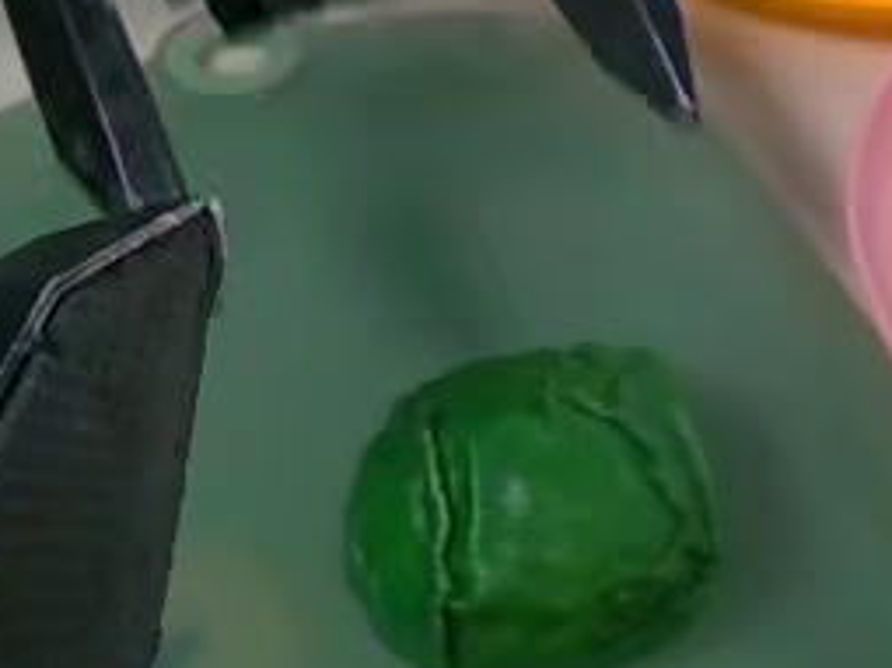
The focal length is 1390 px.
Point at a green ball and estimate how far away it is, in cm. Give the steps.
Position in the image: (533, 519)
Edge pixels: (352, 552), (707, 488)
Apparent span = √((707 − 352)² + (552 − 488)²) = 361 px
Actual span ≈ 5.8 cm
Distance = focal length × actual span / apparent span = 1390 × 5.8 / 361 = 22.3 cm
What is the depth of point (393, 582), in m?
0.21
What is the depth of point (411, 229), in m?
0.31
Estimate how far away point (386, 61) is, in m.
0.35
